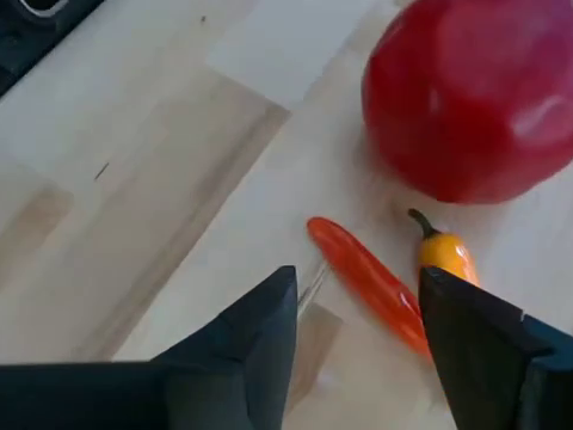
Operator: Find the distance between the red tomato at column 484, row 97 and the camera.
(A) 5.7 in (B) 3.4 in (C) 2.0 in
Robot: (B) 3.4 in
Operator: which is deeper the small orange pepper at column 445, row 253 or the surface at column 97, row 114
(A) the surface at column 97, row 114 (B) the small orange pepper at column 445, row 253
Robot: (A) the surface at column 97, row 114
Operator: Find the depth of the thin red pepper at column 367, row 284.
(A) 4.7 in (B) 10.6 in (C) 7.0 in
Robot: (A) 4.7 in
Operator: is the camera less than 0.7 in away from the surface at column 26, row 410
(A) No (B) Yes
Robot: (A) No
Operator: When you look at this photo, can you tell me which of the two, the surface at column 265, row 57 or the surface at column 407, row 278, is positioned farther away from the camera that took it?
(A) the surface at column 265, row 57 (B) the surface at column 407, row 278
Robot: (A) the surface at column 265, row 57
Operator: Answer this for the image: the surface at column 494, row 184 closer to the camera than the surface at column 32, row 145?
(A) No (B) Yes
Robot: (B) Yes
